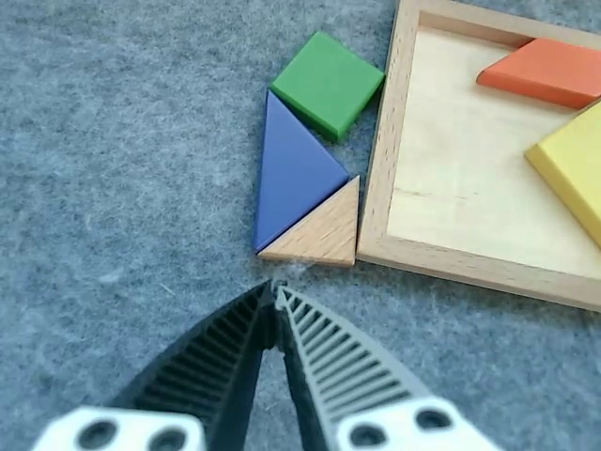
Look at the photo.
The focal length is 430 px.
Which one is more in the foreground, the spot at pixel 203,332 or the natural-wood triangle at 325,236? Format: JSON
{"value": "spot at pixel 203,332"}
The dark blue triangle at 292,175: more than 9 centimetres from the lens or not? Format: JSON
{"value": true}
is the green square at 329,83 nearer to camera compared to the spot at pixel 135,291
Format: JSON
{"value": false}
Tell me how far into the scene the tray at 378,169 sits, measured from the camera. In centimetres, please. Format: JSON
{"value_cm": 15.7}
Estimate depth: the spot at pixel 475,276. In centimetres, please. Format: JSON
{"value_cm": 15.3}
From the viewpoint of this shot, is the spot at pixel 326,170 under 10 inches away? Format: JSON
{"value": true}
